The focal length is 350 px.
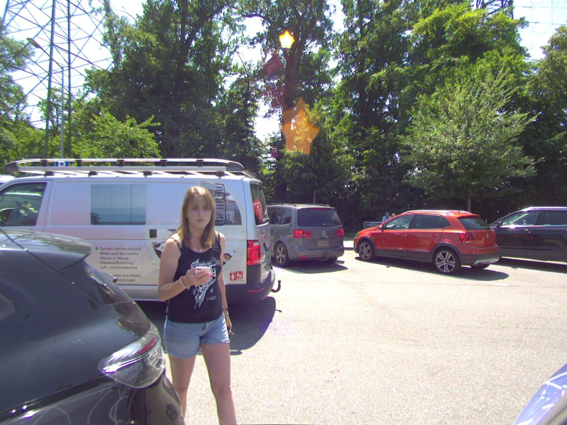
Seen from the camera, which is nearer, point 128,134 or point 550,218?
point 550,218

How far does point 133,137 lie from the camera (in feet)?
57.8

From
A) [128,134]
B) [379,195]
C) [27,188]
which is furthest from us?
[379,195]

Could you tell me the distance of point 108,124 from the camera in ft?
61.3

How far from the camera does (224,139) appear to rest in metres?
28.4

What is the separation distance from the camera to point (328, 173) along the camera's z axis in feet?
59.1

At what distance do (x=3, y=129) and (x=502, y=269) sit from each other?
190ft

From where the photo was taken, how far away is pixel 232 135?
85.7 feet

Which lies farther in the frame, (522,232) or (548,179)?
(548,179)

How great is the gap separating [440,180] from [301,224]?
12.0 meters

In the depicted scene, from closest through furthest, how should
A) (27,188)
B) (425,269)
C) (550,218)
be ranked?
(27,188), (425,269), (550,218)

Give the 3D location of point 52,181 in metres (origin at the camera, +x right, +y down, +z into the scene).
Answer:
(-3.17, -0.40, 4.75)

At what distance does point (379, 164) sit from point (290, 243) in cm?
1832

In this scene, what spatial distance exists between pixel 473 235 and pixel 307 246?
3.81m

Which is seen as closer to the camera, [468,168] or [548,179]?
[468,168]

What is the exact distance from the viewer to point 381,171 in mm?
26173

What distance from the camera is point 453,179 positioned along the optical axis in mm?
17603

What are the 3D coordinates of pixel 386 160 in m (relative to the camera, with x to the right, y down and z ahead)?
(7.50, -3.67, 25.74)

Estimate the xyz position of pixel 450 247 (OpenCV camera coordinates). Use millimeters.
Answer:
(3916, 778, 8362)

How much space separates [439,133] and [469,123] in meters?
1.35

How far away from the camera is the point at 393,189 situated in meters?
24.4

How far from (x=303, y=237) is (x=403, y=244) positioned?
277 centimetres

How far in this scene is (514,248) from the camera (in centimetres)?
979
